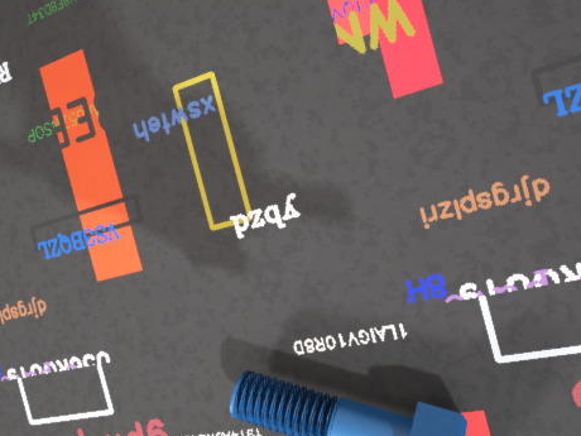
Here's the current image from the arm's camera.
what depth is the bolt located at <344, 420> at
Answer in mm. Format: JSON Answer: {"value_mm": 200}
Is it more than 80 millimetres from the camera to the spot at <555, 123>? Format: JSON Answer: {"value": true}
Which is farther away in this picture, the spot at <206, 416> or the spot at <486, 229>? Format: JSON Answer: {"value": "spot at <206, 416>"}
